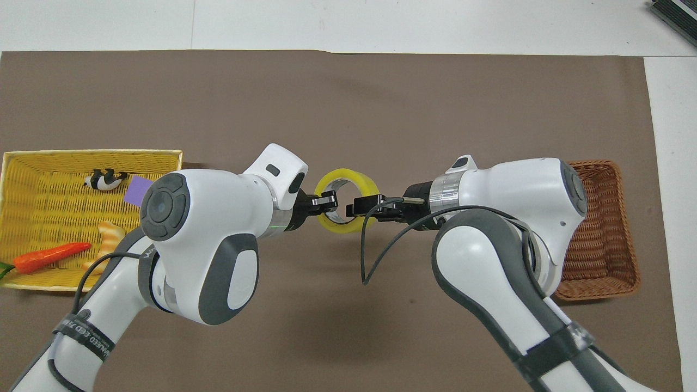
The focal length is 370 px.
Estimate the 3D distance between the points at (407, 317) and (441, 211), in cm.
41.7
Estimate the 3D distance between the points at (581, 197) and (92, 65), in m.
1.08
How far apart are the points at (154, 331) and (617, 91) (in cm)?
123.2
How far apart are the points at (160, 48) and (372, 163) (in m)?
0.60
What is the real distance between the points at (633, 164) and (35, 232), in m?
1.41
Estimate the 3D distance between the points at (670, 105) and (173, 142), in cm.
121.7
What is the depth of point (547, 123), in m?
0.91
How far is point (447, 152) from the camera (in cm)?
89.8
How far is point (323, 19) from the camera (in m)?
0.94
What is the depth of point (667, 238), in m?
0.88
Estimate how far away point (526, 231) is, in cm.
42.2
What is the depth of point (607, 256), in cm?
85.0
